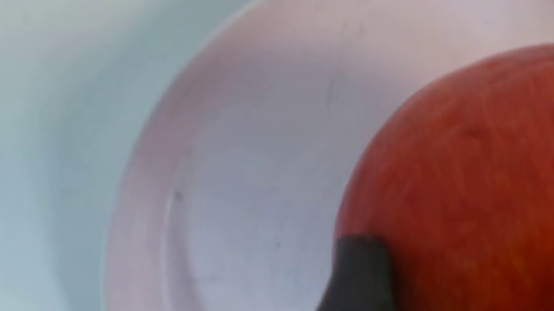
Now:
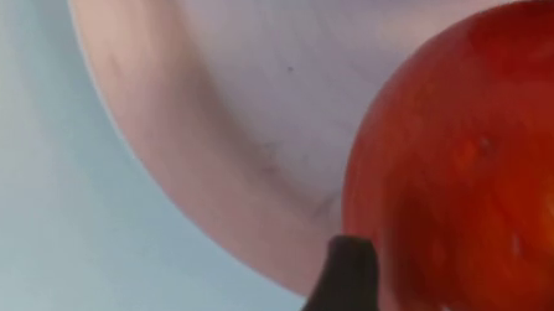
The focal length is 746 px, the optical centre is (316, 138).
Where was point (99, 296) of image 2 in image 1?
out of view
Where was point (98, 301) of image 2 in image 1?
out of view
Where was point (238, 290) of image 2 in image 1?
out of view
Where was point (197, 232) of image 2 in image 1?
out of view
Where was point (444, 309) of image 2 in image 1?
on the gripper
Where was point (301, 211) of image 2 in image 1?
out of view
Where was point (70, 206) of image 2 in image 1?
out of view
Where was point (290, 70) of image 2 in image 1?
out of view
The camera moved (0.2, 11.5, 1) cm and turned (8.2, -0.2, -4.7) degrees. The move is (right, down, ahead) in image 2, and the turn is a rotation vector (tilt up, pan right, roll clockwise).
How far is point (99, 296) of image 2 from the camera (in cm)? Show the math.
Match in image 1: out of view, so can't triangulate
Estimated depth ≈ 21.5 cm
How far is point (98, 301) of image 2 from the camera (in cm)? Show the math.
Match in image 1: out of view, so can't triangulate
Estimated depth ≈ 21.5 cm
